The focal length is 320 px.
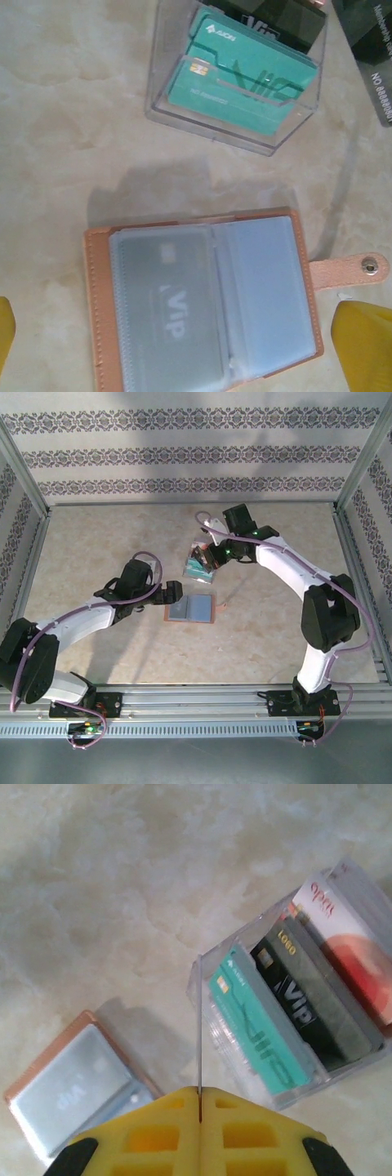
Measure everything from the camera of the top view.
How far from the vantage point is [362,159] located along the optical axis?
312mm

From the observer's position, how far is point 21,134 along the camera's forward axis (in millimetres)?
167

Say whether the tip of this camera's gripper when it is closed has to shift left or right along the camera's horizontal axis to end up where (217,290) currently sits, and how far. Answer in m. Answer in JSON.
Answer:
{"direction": "right", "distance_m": 0.019}

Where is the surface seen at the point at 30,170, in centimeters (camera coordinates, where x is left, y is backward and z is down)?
(8.9, -16.5, -1.4)

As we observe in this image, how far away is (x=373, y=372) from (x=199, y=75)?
172mm

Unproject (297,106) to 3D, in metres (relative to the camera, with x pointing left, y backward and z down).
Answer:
(-0.069, -0.224, -0.061)

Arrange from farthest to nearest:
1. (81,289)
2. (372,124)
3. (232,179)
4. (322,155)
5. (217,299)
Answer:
1. (372,124)
2. (322,155)
3. (232,179)
4. (217,299)
5. (81,289)

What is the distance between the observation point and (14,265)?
152mm

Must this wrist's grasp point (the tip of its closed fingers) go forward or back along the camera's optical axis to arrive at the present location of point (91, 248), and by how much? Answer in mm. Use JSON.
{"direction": "forward", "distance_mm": 74}

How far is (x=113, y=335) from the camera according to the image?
0.534 feet

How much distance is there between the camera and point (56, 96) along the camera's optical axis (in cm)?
18.1

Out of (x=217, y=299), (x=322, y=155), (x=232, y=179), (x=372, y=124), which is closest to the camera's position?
(x=217, y=299)

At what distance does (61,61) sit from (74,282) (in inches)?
5.13

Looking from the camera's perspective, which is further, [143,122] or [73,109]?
[143,122]

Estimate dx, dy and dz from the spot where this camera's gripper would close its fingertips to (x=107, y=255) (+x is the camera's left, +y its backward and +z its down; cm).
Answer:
(4.1, -7.7, -0.3)

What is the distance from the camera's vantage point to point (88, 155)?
0.183m

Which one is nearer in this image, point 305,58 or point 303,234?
point 305,58

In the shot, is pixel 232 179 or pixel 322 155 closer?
pixel 232 179

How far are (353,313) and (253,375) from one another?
132 millimetres

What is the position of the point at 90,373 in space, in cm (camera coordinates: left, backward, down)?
(5.4, -15.9, 9.1)

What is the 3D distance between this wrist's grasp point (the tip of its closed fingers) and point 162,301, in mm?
87

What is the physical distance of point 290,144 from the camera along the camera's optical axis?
26.9cm

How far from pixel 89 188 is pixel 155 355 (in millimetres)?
98

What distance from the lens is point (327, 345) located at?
0.791 feet

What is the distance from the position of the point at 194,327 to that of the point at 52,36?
19.1 cm

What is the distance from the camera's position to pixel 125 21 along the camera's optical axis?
0.216 m

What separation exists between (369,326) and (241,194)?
15.5 centimetres
